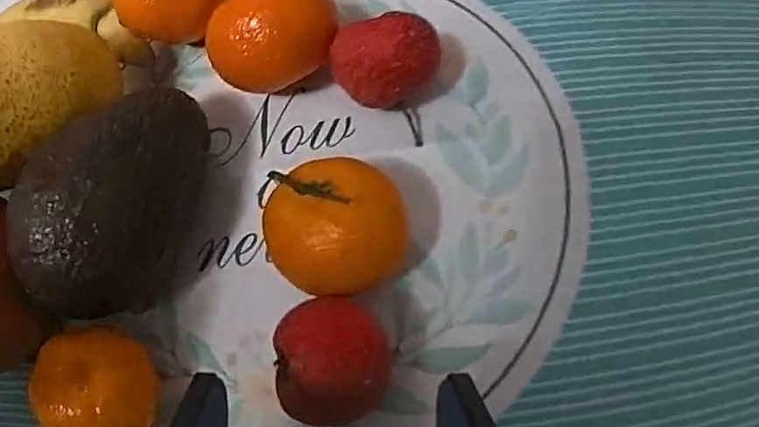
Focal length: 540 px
### which one's actually smaller, the dark avocado or the fruit at x=336, y=214?
The fruit

### Along the horizontal axis of the image, is the fruit at x=336, y=214 left or right of the dark avocado?
Right

